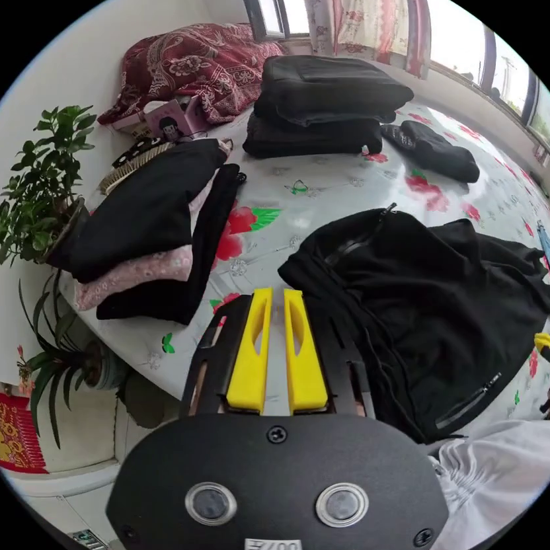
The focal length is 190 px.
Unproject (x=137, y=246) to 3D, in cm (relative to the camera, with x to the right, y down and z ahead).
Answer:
(-12.9, -2.9, 14.8)

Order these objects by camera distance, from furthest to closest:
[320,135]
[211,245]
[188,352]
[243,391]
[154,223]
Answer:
[320,135], [211,245], [188,352], [154,223], [243,391]

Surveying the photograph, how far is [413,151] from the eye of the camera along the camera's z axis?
37.8 cm

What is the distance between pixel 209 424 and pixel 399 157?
64.7cm

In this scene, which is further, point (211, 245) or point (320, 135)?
point (320, 135)

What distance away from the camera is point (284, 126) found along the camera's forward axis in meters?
0.38

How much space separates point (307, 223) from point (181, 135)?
681 millimetres

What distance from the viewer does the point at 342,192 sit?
1.163 ft

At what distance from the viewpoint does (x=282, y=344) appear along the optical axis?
0.787 ft

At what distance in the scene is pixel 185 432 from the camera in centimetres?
4.1

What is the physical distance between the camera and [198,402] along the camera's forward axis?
2.17 inches

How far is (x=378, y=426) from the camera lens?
4.1 centimetres

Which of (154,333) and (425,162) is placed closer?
(154,333)

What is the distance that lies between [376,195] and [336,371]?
0.40m

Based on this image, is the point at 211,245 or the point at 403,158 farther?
the point at 403,158

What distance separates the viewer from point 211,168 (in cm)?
21.6

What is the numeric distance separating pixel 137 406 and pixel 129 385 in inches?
4.41

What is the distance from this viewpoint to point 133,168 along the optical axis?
449mm

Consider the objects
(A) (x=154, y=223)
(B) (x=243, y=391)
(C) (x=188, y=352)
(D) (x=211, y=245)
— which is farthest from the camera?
(D) (x=211, y=245)

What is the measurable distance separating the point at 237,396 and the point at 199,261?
258mm

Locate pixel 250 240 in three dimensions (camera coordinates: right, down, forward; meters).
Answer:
(-0.044, -0.061, 0.327)

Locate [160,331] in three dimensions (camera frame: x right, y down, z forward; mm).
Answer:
(-194, 92, 272)

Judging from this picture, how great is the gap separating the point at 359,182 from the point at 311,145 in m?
0.16
